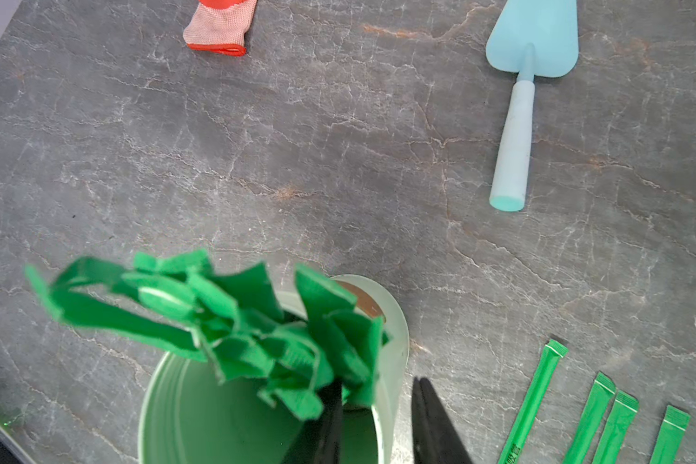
If we only count the gripper's forward direction, how far is the light blue trowel from the fingertips? Answer in cm. Digits only.
24.1
Left or right of the gripper: the light blue trowel?
right
In the camera on the hand, the light blue trowel is how much up or down from the gripper center line? Answer in cm.
up by 9.8
